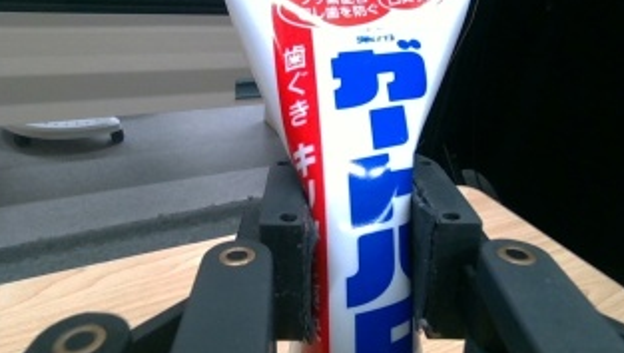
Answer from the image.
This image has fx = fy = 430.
* **the point at [355, 108] depth (from camera):** 9 centimeters
* **line length the point at [499, 224] to the point at [144, 224]:** 114 centimeters
* **further back: the point at [499, 224] or the point at [509, 138]:** The point at [509, 138]
* **camera-to-point at [441, 320] distance:** 8 centimeters
* **the point at [238, 196] z-depth:** 153 centimeters
* **range to the point at [595, 82]:** 109 centimeters
